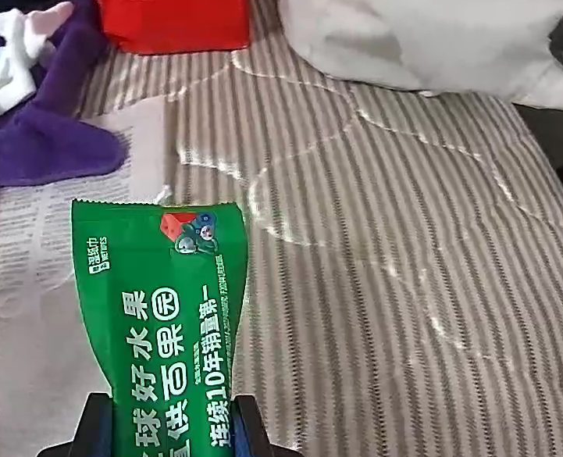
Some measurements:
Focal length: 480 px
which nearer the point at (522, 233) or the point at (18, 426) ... the point at (18, 426)
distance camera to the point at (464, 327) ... 8 inches
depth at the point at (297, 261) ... 9 inches
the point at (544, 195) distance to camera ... 10 inches
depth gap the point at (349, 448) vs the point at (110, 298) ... 2 inches
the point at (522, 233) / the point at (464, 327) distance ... 3 inches
